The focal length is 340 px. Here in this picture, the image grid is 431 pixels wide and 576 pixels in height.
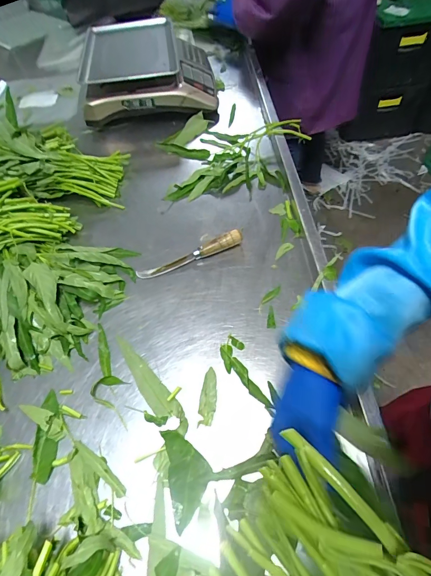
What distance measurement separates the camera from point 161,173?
2.505 ft

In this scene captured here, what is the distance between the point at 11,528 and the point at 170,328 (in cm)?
32.0

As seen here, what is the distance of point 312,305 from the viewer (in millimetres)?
344

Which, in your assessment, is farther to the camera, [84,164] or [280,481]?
[84,164]

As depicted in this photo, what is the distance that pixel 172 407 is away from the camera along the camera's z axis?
48.6 cm

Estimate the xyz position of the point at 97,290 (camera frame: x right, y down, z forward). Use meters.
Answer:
(-0.200, 0.004, 0.573)

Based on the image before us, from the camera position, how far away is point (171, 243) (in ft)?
2.126

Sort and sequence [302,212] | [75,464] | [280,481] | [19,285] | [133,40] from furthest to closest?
1. [133,40]
2. [302,212]
3. [19,285]
4. [75,464]
5. [280,481]

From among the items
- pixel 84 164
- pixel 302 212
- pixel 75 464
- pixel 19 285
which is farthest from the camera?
pixel 84 164

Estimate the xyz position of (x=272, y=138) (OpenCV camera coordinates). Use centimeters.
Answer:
(12.8, -33.7, 75.9)

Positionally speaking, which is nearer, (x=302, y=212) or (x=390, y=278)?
(x=390, y=278)

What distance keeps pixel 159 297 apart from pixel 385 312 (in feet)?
1.204

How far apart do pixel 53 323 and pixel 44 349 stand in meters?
0.042

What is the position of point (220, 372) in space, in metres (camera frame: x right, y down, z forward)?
(0.007, 0.127, 0.513)

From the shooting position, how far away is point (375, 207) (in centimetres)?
165.9

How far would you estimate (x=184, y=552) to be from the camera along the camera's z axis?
396mm

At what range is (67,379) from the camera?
0.522 meters

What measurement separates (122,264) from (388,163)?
1.790 m

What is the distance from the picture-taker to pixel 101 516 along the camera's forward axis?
0.418m

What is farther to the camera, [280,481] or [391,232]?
[391,232]

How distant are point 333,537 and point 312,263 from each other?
17.14 inches

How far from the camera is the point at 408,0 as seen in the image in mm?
1416

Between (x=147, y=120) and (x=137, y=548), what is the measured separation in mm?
844
